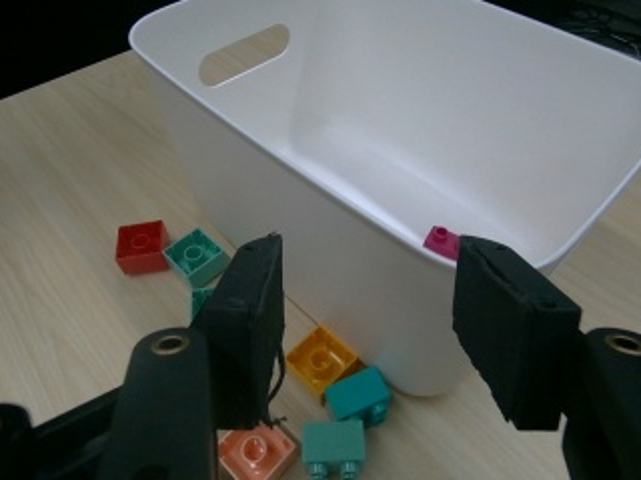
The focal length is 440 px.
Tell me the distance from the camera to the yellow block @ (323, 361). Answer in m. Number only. 0.262
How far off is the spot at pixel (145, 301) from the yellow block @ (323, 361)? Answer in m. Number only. 0.135
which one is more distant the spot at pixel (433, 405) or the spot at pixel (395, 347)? spot at pixel (433, 405)
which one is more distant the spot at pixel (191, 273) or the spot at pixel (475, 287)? spot at pixel (191, 273)
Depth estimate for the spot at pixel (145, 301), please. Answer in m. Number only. 0.306
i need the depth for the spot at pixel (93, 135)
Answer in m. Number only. 0.422
